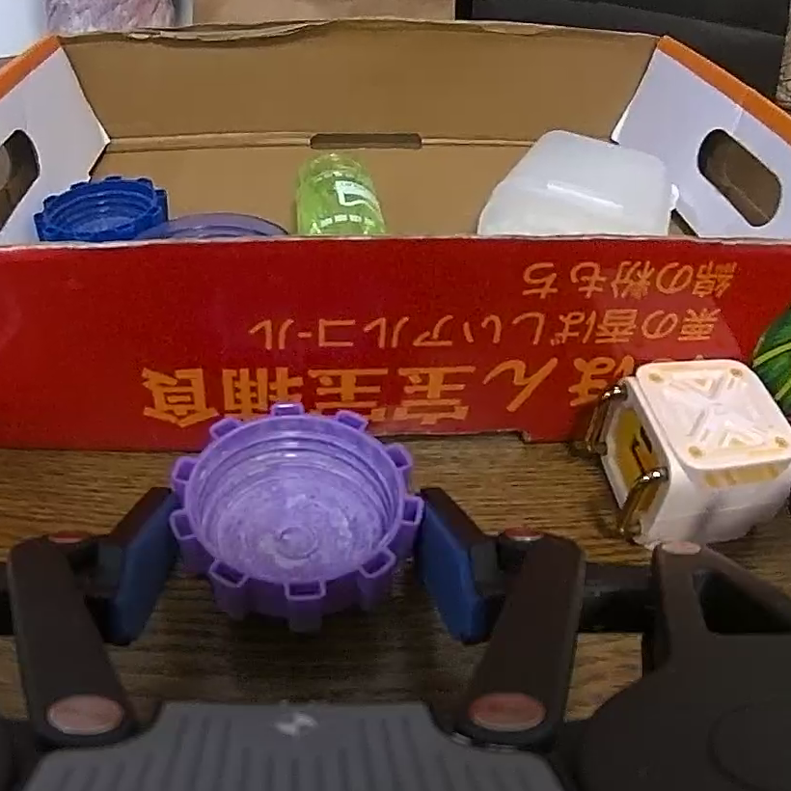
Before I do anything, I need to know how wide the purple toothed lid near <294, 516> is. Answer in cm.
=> My estimate is 5.0 cm.
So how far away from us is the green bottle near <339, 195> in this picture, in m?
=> 0.258 m or so.
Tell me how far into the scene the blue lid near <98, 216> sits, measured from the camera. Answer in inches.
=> It's about 11.1 in away.
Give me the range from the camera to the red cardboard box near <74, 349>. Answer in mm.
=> 177 mm from the camera.
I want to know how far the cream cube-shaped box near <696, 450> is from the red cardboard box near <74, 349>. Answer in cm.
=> About 15.7 cm, straight-line.
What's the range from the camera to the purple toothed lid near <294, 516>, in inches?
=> It's roughly 6.0 in from the lens.
